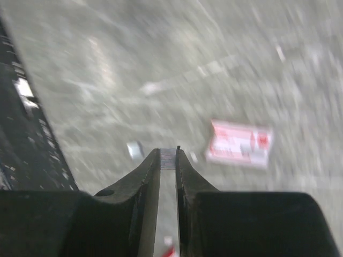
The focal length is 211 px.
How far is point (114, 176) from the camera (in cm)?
23.3
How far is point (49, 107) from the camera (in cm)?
21.9
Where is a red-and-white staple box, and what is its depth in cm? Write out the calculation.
Position in the image: (239, 142)
Edge pixels: (210, 140), (270, 149)
Size in the image = √((270 − 210)² + (149 − 140)²) = 61 px
True size ≈ 6.4 cm
Depth = focal length × true size ÷ size in the image = 211 × 6.4 ÷ 61 = 22.1 cm
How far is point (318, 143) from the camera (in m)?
0.235
